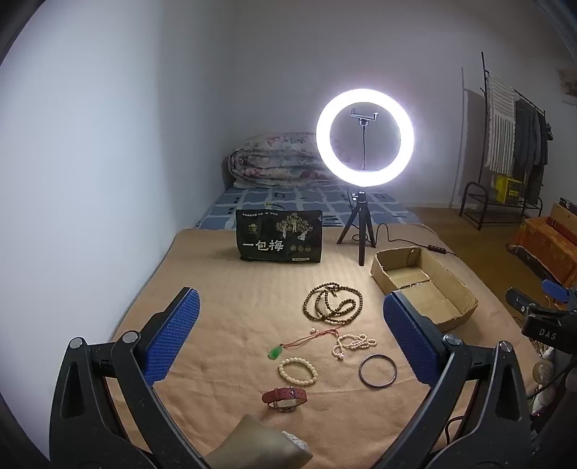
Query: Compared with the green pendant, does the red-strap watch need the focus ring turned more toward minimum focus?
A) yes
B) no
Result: A
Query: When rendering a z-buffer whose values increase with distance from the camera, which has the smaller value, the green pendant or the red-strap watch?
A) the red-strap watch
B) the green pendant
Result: A
